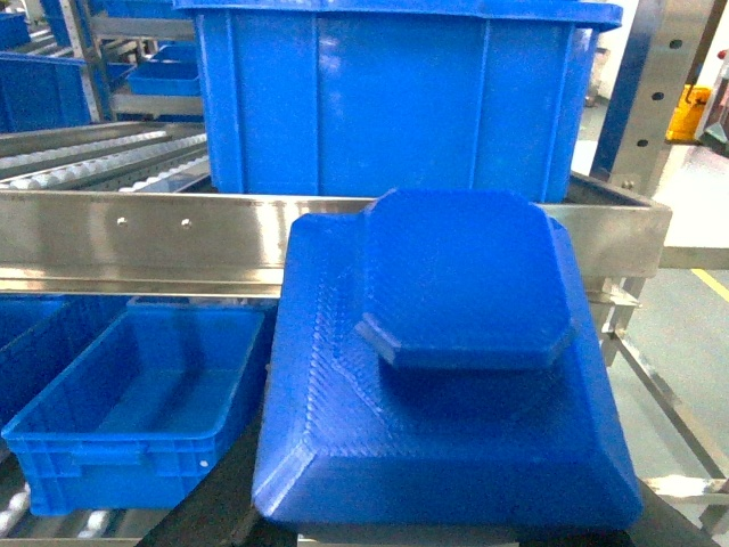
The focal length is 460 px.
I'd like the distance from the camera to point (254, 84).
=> Somewhere near 375 millimetres.
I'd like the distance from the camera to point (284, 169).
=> Somewhere near 405 millimetres.
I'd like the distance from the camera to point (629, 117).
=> Somewhere near 502 millimetres.
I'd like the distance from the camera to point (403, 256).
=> Somewhere near 62 millimetres.
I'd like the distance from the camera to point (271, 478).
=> Somewhere near 59 millimetres.
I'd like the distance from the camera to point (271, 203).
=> Somewhere near 398 millimetres.
